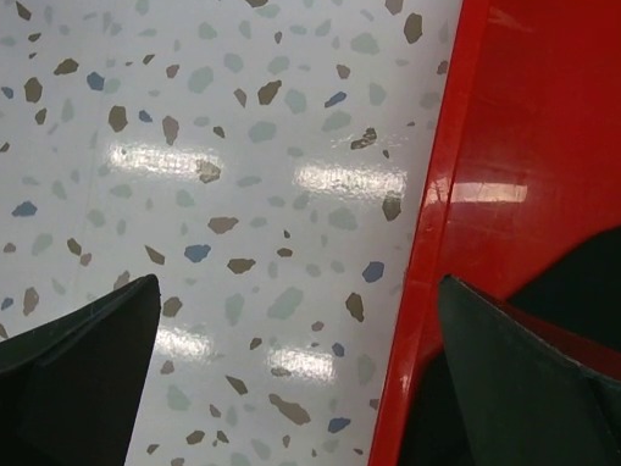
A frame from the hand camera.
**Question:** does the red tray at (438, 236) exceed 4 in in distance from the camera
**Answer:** yes

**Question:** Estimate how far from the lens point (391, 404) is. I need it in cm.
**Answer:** 24.2

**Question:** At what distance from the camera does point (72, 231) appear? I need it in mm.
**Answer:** 340

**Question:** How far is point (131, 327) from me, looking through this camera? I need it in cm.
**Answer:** 12.3

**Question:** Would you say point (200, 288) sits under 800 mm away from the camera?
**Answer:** yes

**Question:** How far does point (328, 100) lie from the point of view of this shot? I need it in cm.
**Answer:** 32.4

